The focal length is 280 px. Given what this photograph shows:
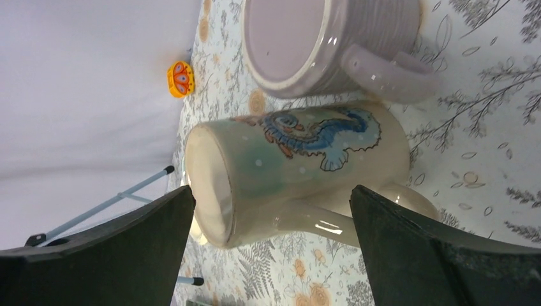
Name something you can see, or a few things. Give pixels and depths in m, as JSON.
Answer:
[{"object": "lilac mug", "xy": [307, 44], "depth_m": 0.154}]

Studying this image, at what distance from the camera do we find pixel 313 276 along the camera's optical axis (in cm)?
31.0

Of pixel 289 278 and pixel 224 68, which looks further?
pixel 224 68

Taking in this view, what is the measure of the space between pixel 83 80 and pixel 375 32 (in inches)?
19.63

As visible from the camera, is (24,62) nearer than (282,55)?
No

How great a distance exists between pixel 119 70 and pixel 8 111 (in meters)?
0.18

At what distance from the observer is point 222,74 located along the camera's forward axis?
1.402 feet

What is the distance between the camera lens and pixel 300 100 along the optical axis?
286 millimetres

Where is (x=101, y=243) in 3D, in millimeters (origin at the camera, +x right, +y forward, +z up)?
(-45, 72, -23)

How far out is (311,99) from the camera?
0.897 feet

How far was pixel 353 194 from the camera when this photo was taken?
145 millimetres

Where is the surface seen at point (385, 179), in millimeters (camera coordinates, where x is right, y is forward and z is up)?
(77, 189, -16)

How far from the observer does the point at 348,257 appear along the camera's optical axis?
10.38 inches

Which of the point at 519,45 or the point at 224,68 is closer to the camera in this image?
the point at 519,45

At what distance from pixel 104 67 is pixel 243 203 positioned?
0.46 meters

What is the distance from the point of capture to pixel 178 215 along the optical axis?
126 millimetres

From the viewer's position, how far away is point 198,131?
16.4 cm

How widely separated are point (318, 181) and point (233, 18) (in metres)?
0.31
